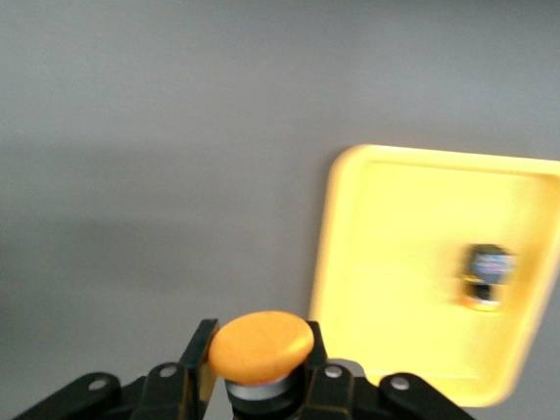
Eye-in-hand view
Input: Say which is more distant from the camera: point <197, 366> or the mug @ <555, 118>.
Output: I can't spot any mug.
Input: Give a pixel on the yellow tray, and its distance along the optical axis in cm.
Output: <401, 253>, 44.7 cm
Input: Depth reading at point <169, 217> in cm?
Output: Estimated at 42.8 cm.
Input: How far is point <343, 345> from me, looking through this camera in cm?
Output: The depth is 48.9 cm.
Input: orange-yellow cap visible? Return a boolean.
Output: true
